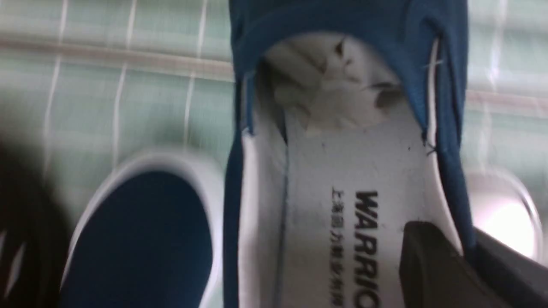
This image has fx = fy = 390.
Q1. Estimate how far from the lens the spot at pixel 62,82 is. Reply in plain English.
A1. Relative to the camera, the spot at pixel 62,82 sits at a depth of 0.278 m.

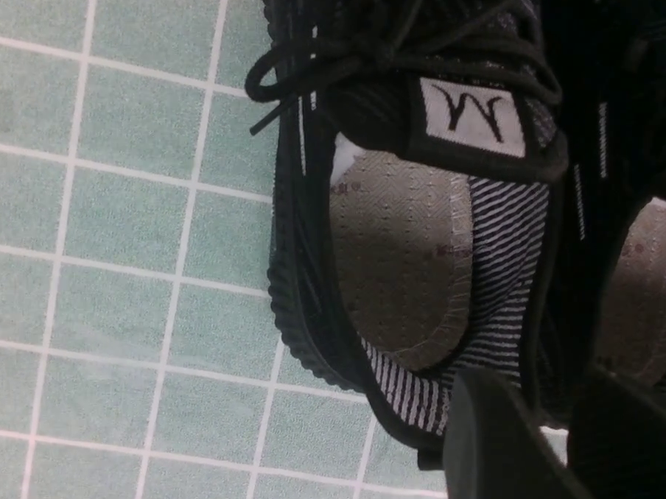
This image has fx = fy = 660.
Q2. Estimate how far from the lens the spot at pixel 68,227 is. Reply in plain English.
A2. Relative to the camera, the spot at pixel 68,227 sits at a depth of 0.266 m.

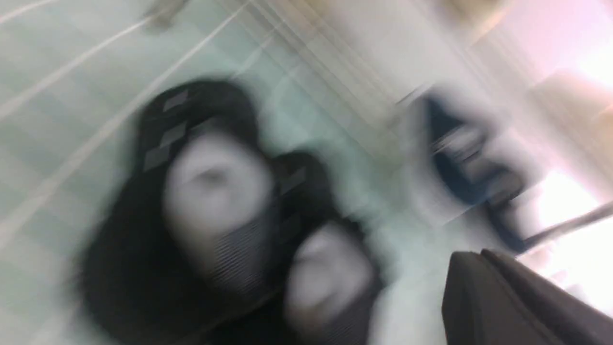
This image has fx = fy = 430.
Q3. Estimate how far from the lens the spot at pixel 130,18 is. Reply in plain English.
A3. Relative to the camera, the spot at pixel 130,18 sits at a depth of 0.402 m.

